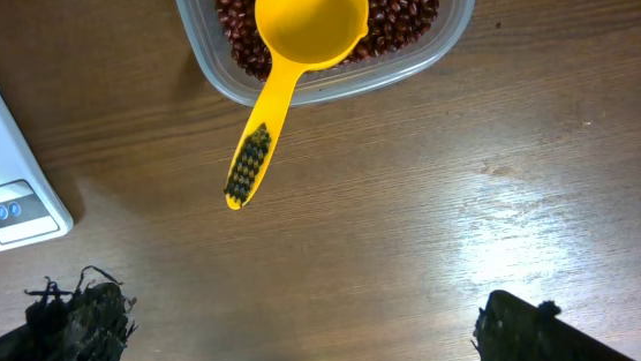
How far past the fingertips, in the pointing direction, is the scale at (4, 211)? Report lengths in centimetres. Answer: 21.3 centimetres.
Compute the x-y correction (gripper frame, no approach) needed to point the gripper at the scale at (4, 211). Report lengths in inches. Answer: 10.8 inches to the left / 4.0 inches down.
